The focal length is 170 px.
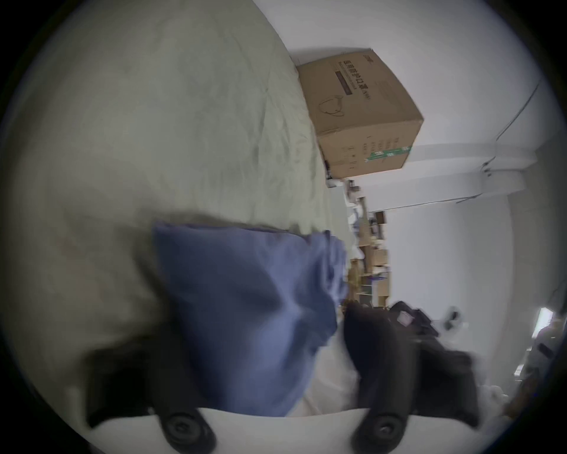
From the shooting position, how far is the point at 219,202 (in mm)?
107

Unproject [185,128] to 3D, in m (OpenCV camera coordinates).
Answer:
(-0.062, -0.062, 0.081)

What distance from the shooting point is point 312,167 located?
0.41 meters

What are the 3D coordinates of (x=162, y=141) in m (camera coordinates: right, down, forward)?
(-0.065, -0.046, 0.068)

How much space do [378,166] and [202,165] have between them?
106.3cm

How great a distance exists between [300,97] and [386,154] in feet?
1.79

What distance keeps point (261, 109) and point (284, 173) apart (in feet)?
0.31

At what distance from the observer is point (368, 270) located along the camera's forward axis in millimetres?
2172

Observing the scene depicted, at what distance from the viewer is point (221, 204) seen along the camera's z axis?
4.27 inches

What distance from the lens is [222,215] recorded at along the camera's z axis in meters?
0.11

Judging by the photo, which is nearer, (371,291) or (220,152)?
(220,152)

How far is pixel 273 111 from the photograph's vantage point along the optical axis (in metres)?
0.22

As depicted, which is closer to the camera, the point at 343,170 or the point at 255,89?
the point at 255,89

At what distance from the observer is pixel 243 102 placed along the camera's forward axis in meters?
0.14

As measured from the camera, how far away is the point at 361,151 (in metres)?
0.72

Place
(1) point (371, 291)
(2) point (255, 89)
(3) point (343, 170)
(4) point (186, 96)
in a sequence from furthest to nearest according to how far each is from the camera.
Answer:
(1) point (371, 291)
(3) point (343, 170)
(2) point (255, 89)
(4) point (186, 96)

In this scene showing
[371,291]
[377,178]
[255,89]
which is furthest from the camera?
[377,178]

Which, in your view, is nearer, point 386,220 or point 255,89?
point 255,89

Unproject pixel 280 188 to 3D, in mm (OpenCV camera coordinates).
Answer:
(-5, -48, 203)

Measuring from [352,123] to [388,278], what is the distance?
7.670 feet

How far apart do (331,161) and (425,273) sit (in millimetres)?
2661

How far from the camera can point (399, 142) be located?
2.021 ft

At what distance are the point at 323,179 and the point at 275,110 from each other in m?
0.35
